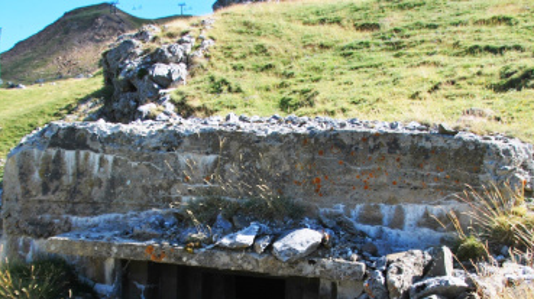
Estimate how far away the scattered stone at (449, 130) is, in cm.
480.9
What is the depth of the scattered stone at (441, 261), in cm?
416.0
